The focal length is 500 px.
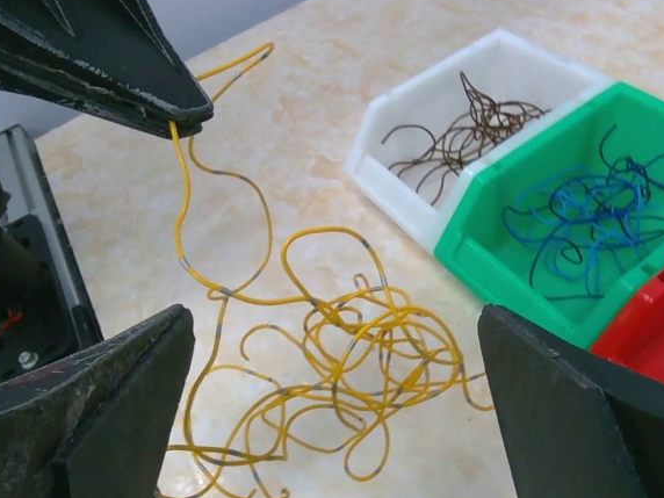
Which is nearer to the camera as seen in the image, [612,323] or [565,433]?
[565,433]

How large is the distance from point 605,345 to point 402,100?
0.24 metres

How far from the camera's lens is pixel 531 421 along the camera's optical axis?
0.354 ft

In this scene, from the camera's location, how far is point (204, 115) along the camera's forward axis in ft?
0.47

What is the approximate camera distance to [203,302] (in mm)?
418

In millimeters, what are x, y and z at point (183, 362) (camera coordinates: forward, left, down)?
(142, 41, 32)

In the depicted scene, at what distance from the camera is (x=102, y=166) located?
571 mm

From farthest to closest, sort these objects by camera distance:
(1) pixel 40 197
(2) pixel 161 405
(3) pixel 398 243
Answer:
1. (1) pixel 40 197
2. (3) pixel 398 243
3. (2) pixel 161 405

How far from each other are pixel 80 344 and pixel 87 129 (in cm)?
33.3

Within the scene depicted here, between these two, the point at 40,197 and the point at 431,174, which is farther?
the point at 40,197

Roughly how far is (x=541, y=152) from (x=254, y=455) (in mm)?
279

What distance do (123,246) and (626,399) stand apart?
473 mm

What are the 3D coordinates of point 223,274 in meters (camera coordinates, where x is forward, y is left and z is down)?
(0.432, 0.092, 0.022)

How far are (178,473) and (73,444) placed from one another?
0.28 m

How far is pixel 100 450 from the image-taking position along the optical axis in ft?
0.31

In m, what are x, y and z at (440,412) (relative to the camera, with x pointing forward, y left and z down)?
(0.318, -0.070, 0.104)

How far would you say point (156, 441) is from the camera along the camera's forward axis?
4.78 inches

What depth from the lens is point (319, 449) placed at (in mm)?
322

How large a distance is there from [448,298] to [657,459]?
0.31 metres

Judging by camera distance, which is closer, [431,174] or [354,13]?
[431,174]

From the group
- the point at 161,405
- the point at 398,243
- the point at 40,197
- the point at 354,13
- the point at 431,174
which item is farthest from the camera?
the point at 354,13

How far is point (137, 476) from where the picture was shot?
0.11 meters

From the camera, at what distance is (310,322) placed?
0.38 meters
